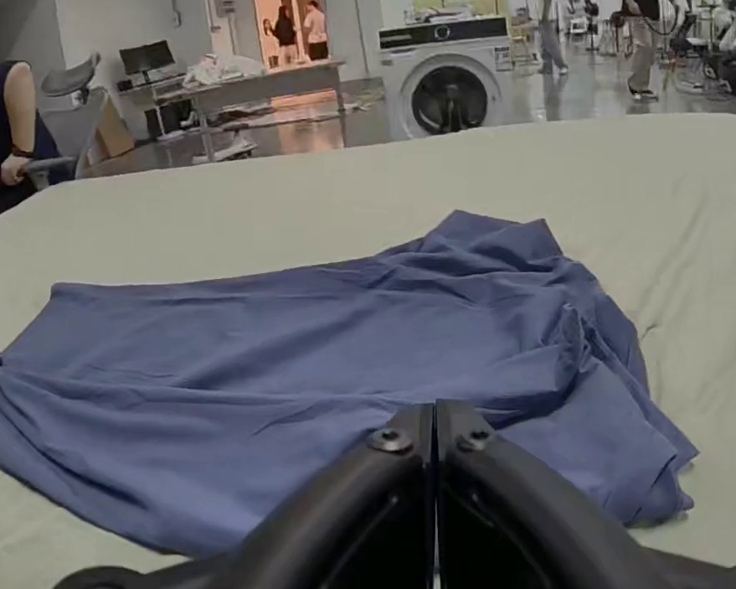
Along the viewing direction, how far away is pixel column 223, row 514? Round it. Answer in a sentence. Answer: The camera sees pixel column 223, row 514 at a depth of 11 inches.
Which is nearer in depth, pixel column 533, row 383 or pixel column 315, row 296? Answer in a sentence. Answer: Between pixel column 533, row 383 and pixel column 315, row 296, the one closer to the camera is pixel column 533, row 383.
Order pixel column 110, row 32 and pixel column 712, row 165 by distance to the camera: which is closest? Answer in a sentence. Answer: When pixel column 110, row 32 and pixel column 712, row 165 are compared by distance to the camera, the closer is pixel column 712, row 165.
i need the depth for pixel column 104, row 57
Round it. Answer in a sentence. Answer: Pixel column 104, row 57 lies at roughly 197 inches from the camera.
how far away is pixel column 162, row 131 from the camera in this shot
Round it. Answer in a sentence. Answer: The photo places pixel column 162, row 131 at a depth of 225 inches.
